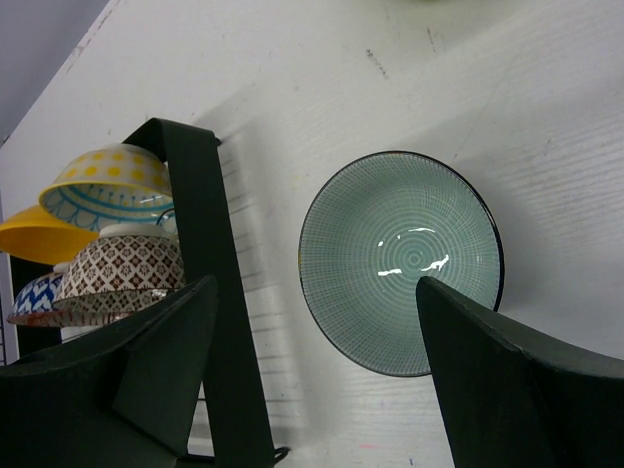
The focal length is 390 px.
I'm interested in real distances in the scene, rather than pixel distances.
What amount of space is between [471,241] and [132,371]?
18.5 centimetres

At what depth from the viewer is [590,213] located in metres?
0.188

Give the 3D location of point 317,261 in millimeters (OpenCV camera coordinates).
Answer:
(3, 16, 228)

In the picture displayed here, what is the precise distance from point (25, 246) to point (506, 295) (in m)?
0.439

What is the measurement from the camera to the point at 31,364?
68 mm

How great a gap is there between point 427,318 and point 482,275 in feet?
0.305

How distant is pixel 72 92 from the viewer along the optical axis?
56.9 centimetres

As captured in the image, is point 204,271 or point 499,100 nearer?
point 499,100

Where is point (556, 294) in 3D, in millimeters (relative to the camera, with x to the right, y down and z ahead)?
(125, 31, 197)

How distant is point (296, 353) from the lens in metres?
0.307

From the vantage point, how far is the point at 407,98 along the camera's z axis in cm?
24.7

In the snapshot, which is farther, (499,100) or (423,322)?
(499,100)

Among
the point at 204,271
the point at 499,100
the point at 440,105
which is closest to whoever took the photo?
the point at 499,100

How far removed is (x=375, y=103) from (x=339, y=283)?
123mm

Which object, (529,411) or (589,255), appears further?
(589,255)

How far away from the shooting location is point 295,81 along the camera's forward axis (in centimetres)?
30.6

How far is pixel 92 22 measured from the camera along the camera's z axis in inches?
20.86

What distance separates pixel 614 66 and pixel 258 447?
30.7cm

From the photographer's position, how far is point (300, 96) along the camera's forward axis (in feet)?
0.993

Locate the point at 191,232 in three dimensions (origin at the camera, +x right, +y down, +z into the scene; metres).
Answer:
(-0.087, -0.001, 0.285)

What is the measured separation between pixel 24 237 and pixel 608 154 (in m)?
0.475

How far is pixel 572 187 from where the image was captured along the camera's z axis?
0.192m

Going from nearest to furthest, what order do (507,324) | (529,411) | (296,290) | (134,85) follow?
(529,411) → (507,324) → (296,290) → (134,85)
